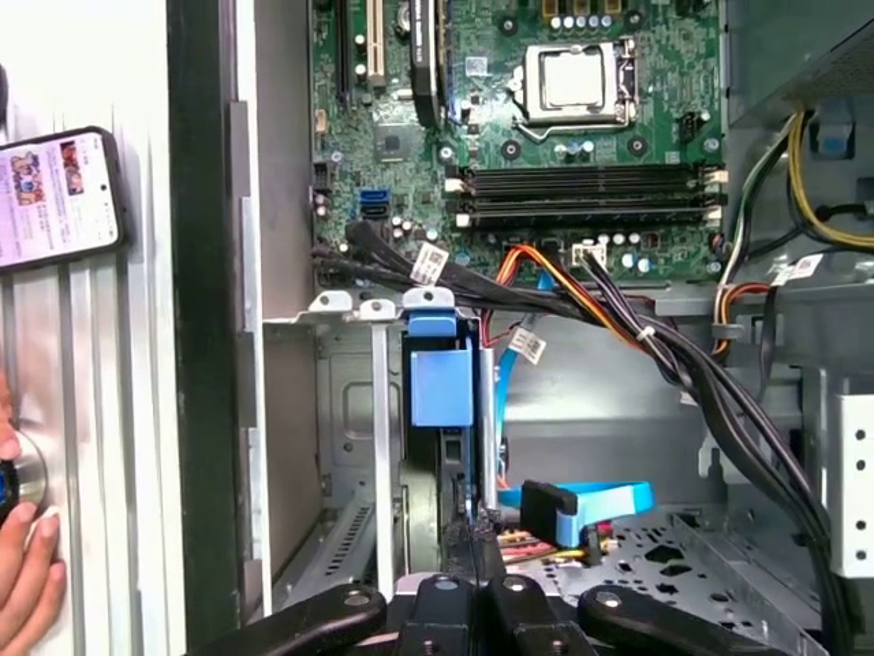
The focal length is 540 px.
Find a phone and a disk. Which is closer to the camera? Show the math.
Phone: pixel (55, 200), depth: about 34.0 cm
Disk: pixel (441, 410), depth: about 18.7 cm
Comparison: 18.7 < 34.0
Answer: disk
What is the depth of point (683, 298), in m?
0.326
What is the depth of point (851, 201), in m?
0.323
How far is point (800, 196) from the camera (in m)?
0.288
